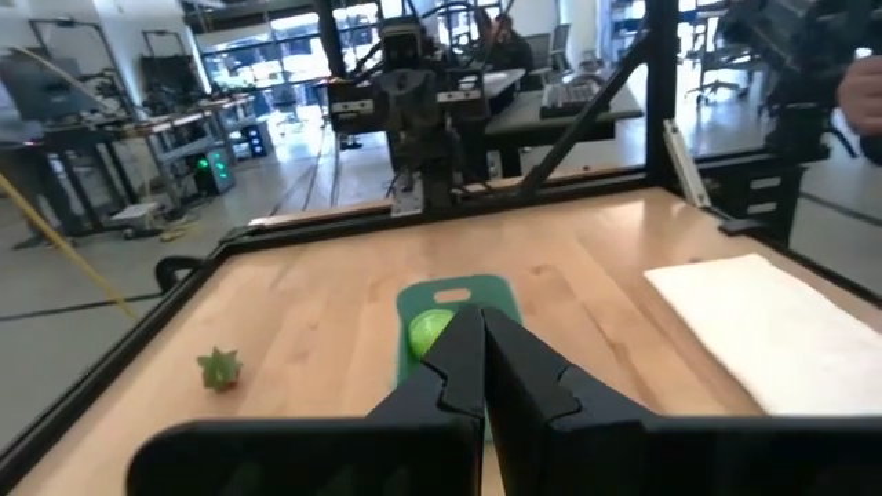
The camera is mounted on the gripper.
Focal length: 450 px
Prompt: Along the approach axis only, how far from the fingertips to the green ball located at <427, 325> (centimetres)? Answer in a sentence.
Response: The forward distance from the fingertips along the approach axis to the green ball located at <427, 325> is 24.1cm.

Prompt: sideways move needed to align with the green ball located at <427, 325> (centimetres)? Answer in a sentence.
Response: Lining my fingers up with the green ball located at <427, 325> takes a sideways move of 2.5cm left.

